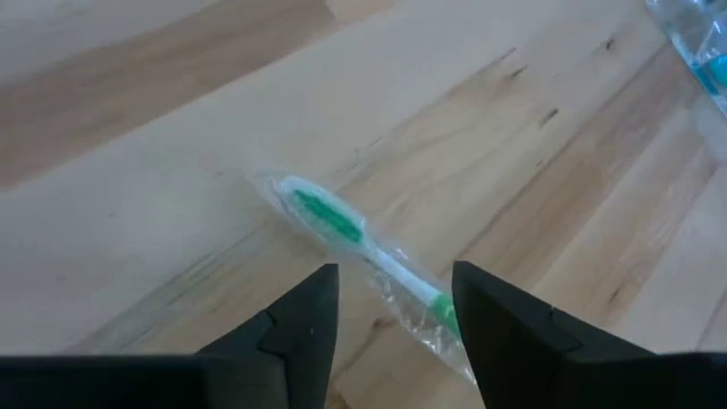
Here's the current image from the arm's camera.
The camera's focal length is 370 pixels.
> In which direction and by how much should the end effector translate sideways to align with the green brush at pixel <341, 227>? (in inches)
left by 0.7 inches
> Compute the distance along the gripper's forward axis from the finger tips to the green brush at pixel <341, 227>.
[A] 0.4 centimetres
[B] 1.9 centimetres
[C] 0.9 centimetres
B
